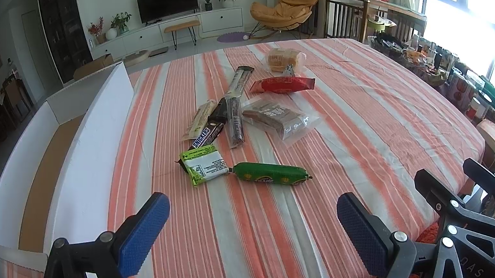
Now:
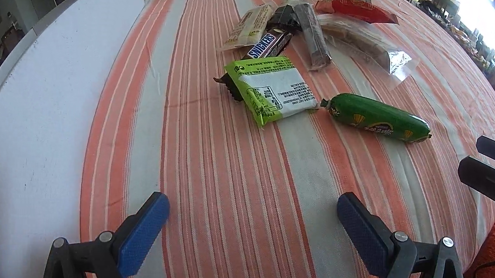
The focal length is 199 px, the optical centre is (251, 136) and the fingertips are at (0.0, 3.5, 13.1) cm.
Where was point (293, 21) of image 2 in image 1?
[225, 113]
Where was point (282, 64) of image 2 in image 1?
[209, 150]
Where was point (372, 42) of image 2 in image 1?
[276, 119]
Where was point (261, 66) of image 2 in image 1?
[196, 153]
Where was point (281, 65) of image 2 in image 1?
[208, 150]
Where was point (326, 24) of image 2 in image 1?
[248, 110]
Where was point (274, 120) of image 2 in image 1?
[204, 181]
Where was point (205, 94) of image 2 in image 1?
[172, 169]
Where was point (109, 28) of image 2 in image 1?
[113, 123]
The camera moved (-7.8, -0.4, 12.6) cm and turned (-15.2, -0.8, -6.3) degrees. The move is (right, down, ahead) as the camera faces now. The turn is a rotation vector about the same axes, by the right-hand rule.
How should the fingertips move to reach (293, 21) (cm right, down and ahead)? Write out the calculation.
Match in image 1: (225, 113)
Lens distortion: too large to triangulate
Depth: about 18.8 cm
Right of the camera: about 4.5 cm
Down from the camera: about -12.5 cm
From the fingertips = (right, down, depth) - fingertips = (4.5, -12.5, 18.8) - (0.0, 3.5, 13.1) = (4.5, -16.0, 5.7) cm
Between the fingers? no
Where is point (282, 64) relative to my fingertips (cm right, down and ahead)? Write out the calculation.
Match in image 1: (209, 150)
Lens distortion: small
With the camera's turn undone = (209, 150) rotated by (15.2, 0.8, 6.3) degrees = (213, 92)
Shift in x = 213 - 282 = -69 px
Pixels from centre = 213 - 251 = -38 px
Depth = (focal length * move right - pixels from centre * move ahead) / shift = (199 * (-7.8) - (-38) * 12.6) / (-69) = (-1552.2 - (-478.8)) / (-69) = -1073.4 / (-69) = 15.6 cm
Right of the camera: about 2.5 cm
Down from the camera: about -5.9 cm
From the fingertips = (right, down, depth) - fingertips = (2.5, -5.9, 15.6) - (0.0, 3.5, 13.1) = (2.5, -9.4, 2.5) cm
Between the fingers? no
